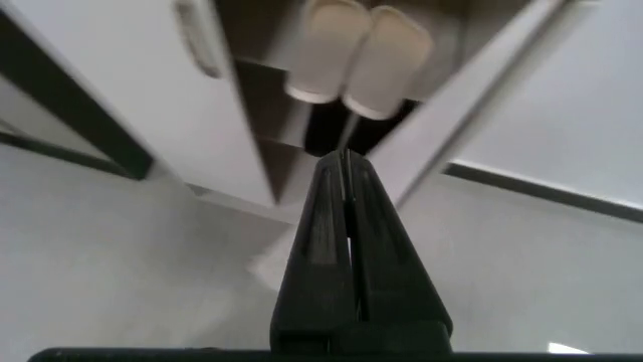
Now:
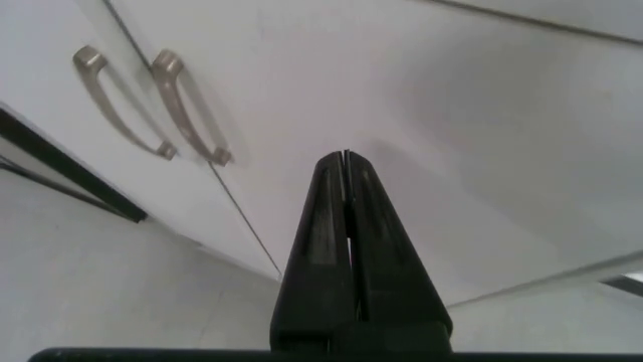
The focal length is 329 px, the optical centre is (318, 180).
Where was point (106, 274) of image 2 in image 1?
[118, 227]
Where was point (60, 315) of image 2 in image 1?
[81, 265]
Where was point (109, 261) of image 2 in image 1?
[118, 217]
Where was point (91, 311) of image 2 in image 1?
[110, 259]
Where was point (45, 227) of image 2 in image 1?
[52, 192]
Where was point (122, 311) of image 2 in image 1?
[138, 257]
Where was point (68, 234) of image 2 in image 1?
[76, 197]
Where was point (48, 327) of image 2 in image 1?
[72, 276]
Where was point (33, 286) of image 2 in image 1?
[51, 243]
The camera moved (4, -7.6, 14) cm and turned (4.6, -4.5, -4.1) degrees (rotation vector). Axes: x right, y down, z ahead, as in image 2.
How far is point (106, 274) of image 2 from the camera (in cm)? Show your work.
Match in image 1: (118, 227)
Lens distortion: small
Without the rotation = (118, 227) rotated by (-4.6, 4.5, 4.1) degrees = (146, 238)
Shift in x = 146 - 106 = 40 px
Pixels from centre = 146 - 318 = -172 px
Depth = (focal length × move right - pixels from centre × move ahead) / shift = (329 × 4 - (-172) × 14) / 40 = (1316 - (-2408)) / 40 = 3724 / 40 = 93.1 cm
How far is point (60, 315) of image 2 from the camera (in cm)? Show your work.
Match in image 1: (81, 265)
Lens distortion: small
Without the rotation = (81, 265) rotated by (-4.6, 4.5, 4.1) degrees = (108, 273)
Shift in x = 108 - 60 = 48 px
Pixels from centre = 108 - 318 = -210 px
Depth = (focal length × move right - pixels from centre × move ahead) / shift = (329 × 4 - (-210) × 14) / 48 = (1316 - (-2940)) / 48 = 4256 / 48 = 88.7 cm
